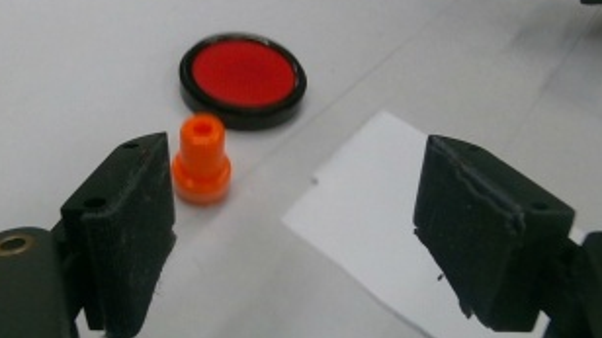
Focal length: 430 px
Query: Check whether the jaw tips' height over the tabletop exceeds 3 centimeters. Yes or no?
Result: Yes.
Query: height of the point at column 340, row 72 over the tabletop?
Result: Approximately 0.0 centimeters.
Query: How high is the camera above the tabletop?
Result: Approximately 15.7 centimeters.
